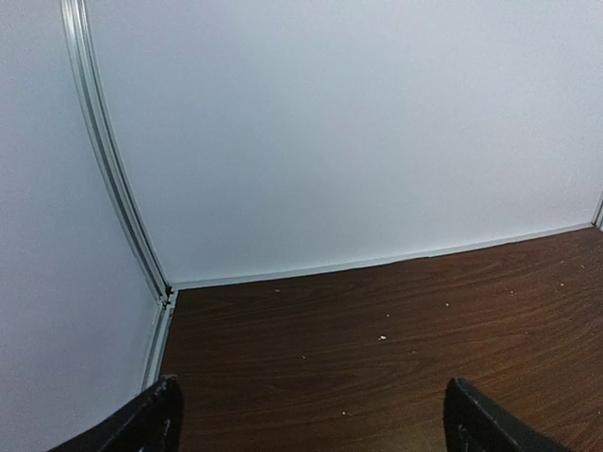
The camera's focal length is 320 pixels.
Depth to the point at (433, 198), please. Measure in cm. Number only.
58.7

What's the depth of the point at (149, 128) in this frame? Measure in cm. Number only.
45.6

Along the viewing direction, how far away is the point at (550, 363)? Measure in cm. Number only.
37.5

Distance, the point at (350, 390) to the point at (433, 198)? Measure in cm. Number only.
39.0

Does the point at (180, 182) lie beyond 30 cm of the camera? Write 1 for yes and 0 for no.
1

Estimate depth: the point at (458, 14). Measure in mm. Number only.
402

